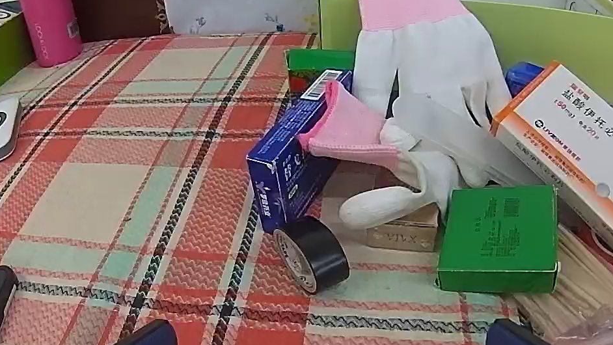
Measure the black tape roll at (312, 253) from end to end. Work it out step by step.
Physical size ≈ 3.9 cm
Edges: (294, 221), (330, 287)
Size in pixels = sqrt((330 - 294)^2 + (287 - 221)^2) = 75 px
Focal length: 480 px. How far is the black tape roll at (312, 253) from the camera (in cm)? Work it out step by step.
Distance from the camera = focal length * physical size / size in pixels = 480 * 3.9 / 75 = 25.0 cm
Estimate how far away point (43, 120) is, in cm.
38.6
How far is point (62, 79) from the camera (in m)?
0.453
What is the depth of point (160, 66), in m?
0.458
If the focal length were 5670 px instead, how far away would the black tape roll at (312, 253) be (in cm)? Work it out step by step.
Distance from the camera = focal length * physical size / size in pixels = 5670 * 3.9 / 75 = 294.8 cm
